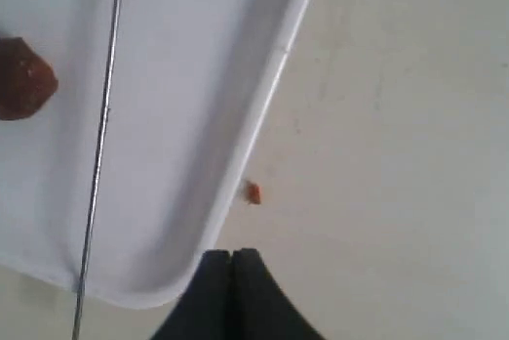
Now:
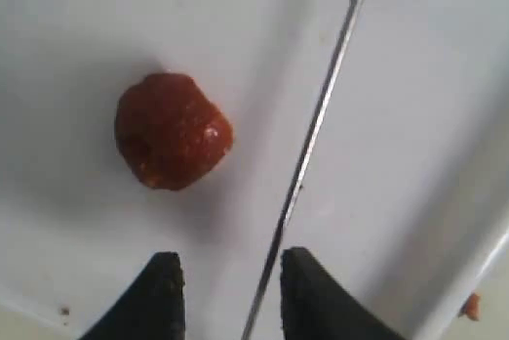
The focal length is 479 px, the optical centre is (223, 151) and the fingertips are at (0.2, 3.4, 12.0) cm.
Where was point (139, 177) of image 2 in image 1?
out of view
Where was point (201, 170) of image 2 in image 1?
[36, 104]
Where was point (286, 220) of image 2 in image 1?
[103, 134]
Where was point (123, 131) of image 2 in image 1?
out of view
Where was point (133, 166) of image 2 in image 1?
out of view
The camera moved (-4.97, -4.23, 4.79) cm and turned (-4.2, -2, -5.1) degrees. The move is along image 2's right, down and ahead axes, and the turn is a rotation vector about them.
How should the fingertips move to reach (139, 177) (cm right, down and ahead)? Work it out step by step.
Match in image 1: out of view, so can't triangulate
Estimated depth ≈ 12.3 cm
Right of the camera = (x − centre x) × depth / focal length = (139 − 223) × 12.3 / 479 = -2.2 cm
Down from the camera = (y − centre y) × depth / focal length = (177 − 151) × 12.3 / 479 = 0.7 cm
Offset = (right, down, depth) − fingertips = (-2.2, 0.7, 12.3) − (0.2, 3.4, 12.0) = (-2.4, -2.7, 0.3) cm
Between the fingers? no
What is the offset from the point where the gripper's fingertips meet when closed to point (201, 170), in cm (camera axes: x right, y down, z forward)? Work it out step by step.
Match in image 1: (36, 104)
Lens distortion: small
Corrected for the turn = (36, 104) rotated by (4.2, 2, 5.1) degrees = (59, 53)
Parallax in x = 59 − 201 = -142 px
Pixels from centre = 59 − 223 = -164 px
Depth = (focal length × move right − pixels from centre × move ahead) / parallax = (479 × (-4.97) − (-164) × 4.79) / (-142) = (-2380.63 − (-785.56)) / (-142) = -1595.07 / (-142) = 11.2 cm
Right of the camera = (x − centre x) × depth / focal length = (201 − 223) × 11.2 / 479 = -0.5 cm
Down from the camera = (y − centre y) × depth / focal length = (170 − 151) × 11.2 / 479 = 0.4 cm
Offset = (right, down, depth) − fingertips = (-0.5, 0.4, 11.2) − (0.2, 3.4, 12.0) = (-0.7, -3.0, -0.8) cm
Between the fingers? no
